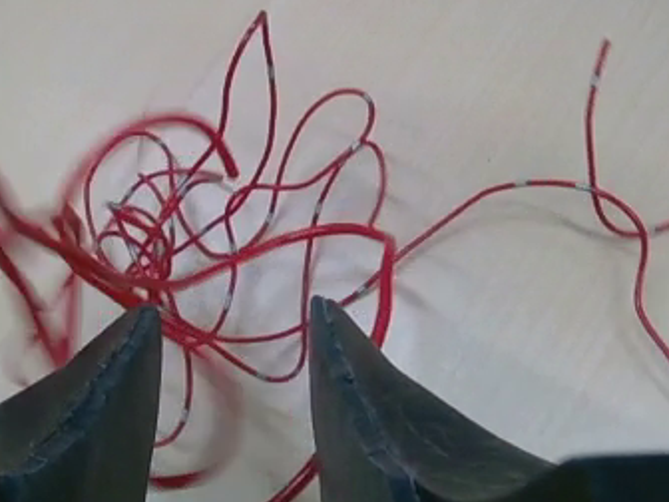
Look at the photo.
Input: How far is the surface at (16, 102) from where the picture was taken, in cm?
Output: 25.4 cm
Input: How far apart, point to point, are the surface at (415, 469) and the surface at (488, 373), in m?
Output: 0.128 m
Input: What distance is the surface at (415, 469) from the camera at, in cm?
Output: 7.4 cm
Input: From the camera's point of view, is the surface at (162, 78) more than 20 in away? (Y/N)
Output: N
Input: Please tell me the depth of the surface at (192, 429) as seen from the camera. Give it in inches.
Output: 8.1 in
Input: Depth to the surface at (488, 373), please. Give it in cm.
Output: 19.8 cm
